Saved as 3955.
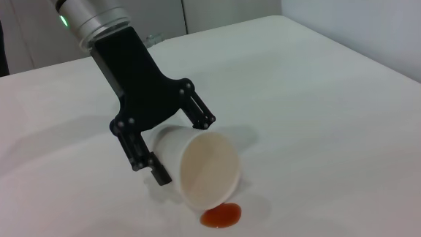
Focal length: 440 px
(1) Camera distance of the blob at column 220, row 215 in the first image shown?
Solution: 418 millimetres or so.
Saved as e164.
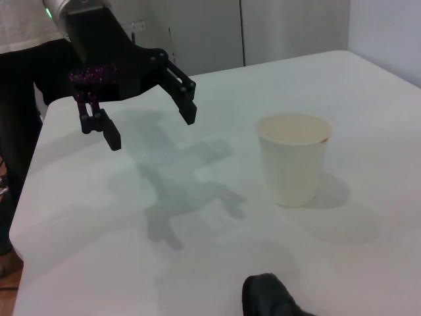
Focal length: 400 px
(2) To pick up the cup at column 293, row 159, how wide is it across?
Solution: Roughly 61 millimetres.
